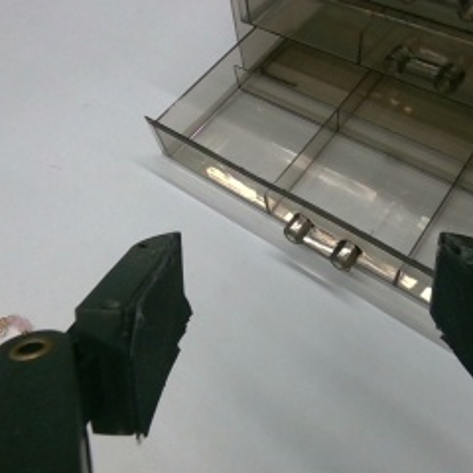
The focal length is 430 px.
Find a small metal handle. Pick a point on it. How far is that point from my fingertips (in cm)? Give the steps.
Where the fingertips would meet: pixel (307, 261), depth ≈ 11.2 cm
Small metal handle: pixel (426, 64), depth ≈ 19.1 cm
Ahead = object depth − fingertip depth = 19.1 − 11.2 = 7.9 cm
Right of the fingertips ≈ 6.0 cm
Down from the fingertips ≈ -8.4 cm
Straight-line distance = √(ahead² + right² + down²) = √(7.9² + 6.0² + (-8.4)²) = 13.0 cm
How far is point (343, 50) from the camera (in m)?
0.217
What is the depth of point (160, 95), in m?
0.278
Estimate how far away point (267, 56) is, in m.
0.270
